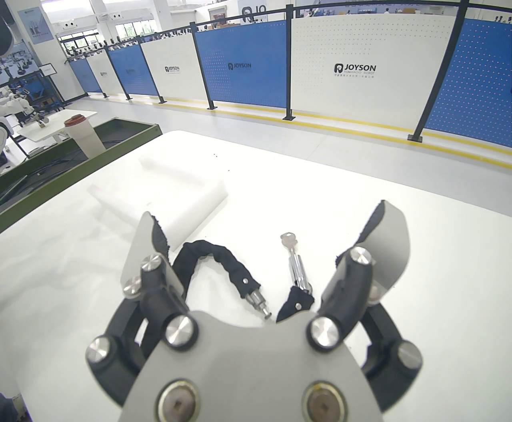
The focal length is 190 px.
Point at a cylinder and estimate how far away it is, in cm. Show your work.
Position in the image: (79, 128)
Edge pixels: (76, 142), (93, 130)
Span in the image = sqrt((93 - 76)^2 + (142 - 130)^2) = 21 px
Actual span ≈ 7.4 cm
Depth = focal length * actual span / span in the image = 190 * 7.4 / 21 = 67.0 cm
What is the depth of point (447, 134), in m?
1.91
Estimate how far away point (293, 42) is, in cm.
201.5
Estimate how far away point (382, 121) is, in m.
2.06
